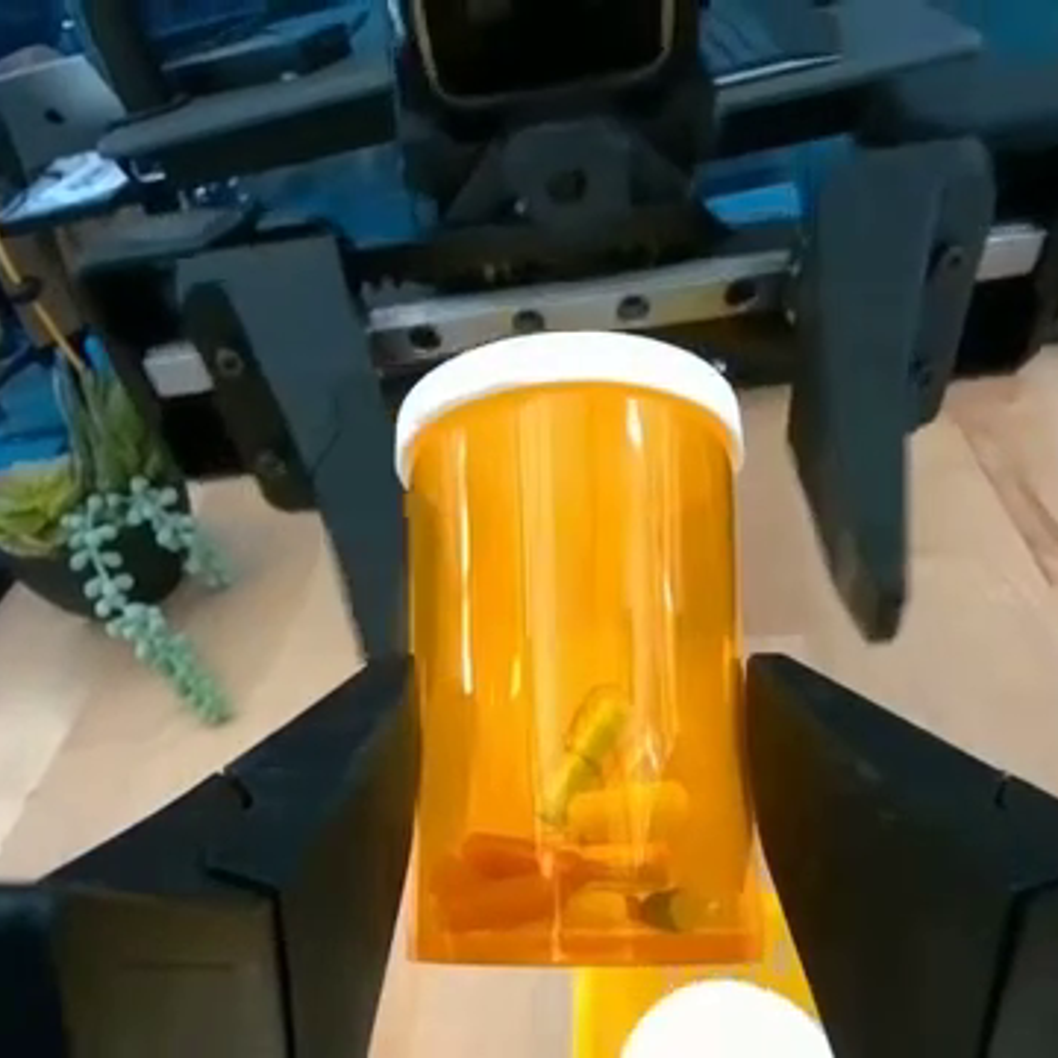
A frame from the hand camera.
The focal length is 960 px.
Tip to tip, the translucent orange pill bottle at (574, 442) measures about 2.6 inches.
Edge to edge, the translucent orange pill bottle at (574, 442) spans 1.4 inches.
A straight line from the translucent orange pill bottle at (574, 442) to the white cap at (553, 357) would be 0.4 inches long.
